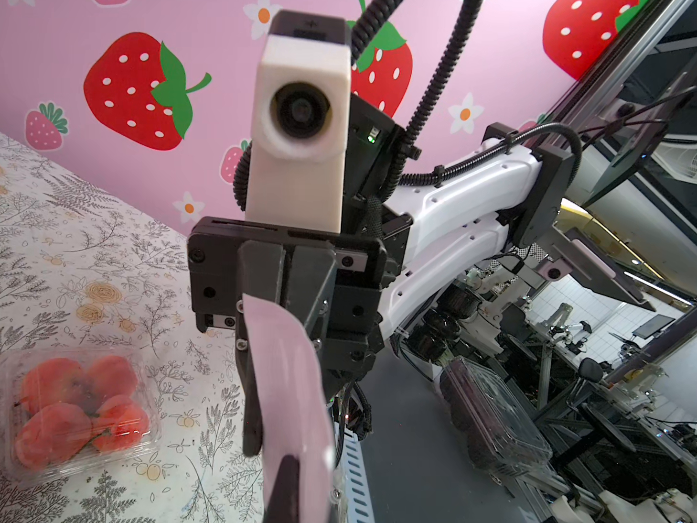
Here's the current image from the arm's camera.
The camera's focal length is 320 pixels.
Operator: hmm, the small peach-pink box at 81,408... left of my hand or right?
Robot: Left.
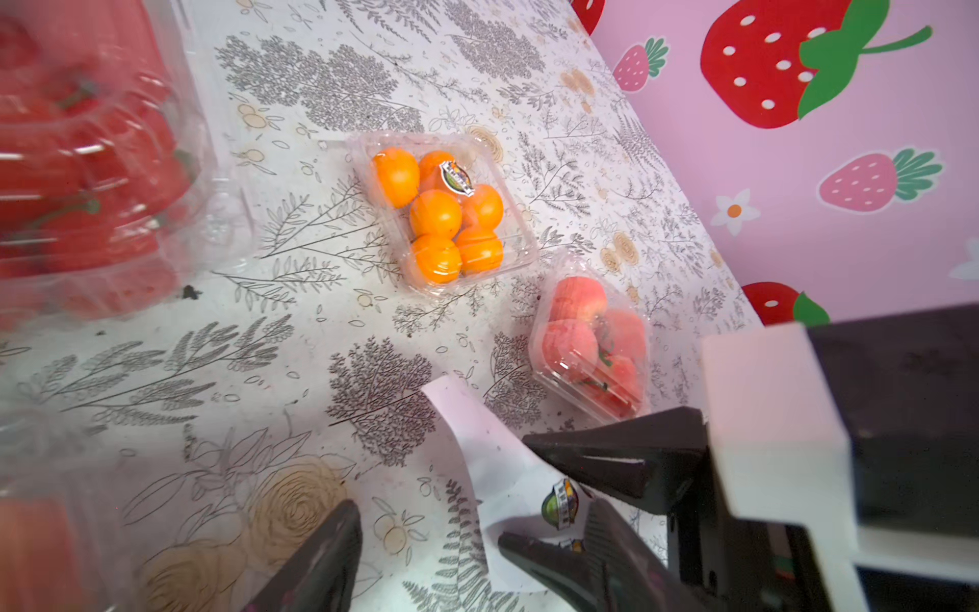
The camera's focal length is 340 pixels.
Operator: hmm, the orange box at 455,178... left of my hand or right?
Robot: Left.
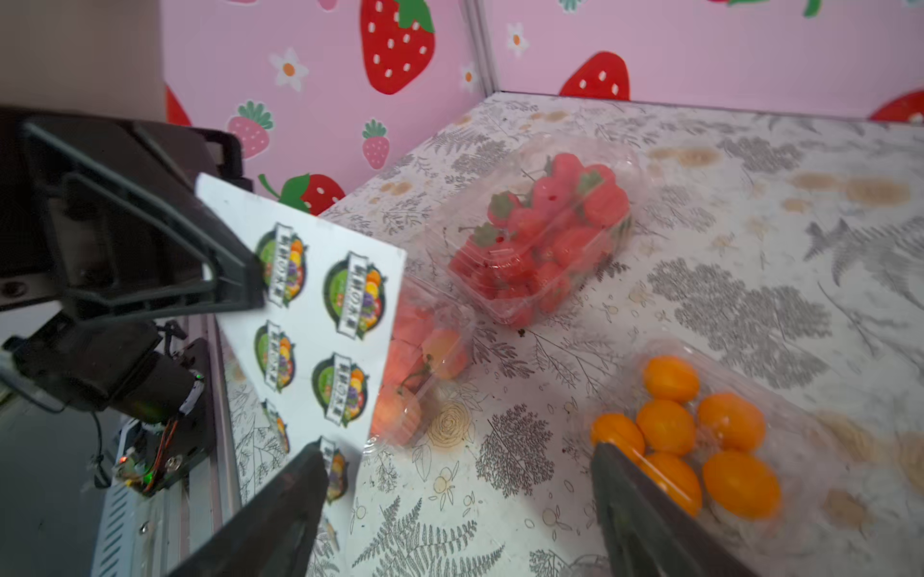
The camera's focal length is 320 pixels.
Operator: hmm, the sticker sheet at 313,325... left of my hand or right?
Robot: Left.
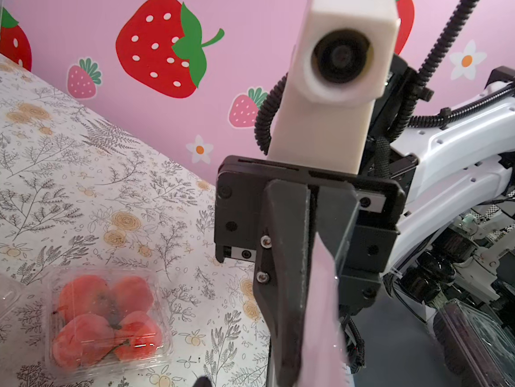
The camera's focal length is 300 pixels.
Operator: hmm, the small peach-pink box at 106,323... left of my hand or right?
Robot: Left.
